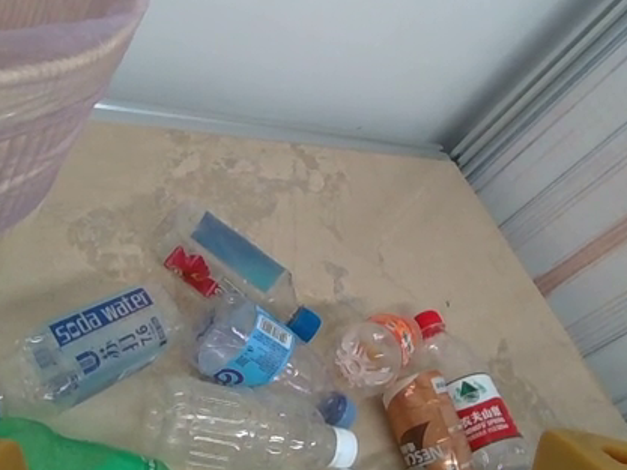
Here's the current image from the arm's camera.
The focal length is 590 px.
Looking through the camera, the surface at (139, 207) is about 54.6 cm away.
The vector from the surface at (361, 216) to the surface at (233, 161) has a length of 17.8 cm.
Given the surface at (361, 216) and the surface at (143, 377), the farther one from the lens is the surface at (361, 216).
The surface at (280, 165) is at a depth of 71.1 cm.
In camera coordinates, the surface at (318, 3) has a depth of 70.9 cm.
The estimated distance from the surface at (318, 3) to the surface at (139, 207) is 34.6 cm.
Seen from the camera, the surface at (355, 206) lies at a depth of 74.7 cm.
